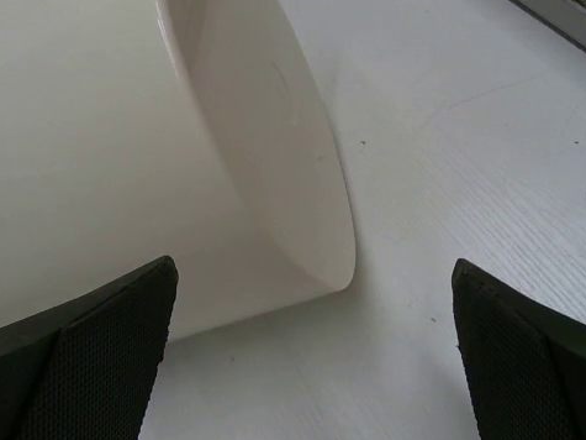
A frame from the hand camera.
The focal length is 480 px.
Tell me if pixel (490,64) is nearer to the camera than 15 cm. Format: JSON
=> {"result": false}
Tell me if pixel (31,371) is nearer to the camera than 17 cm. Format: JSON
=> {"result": true}
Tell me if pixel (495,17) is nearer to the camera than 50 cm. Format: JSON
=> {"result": true}
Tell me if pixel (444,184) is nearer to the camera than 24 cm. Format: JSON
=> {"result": false}
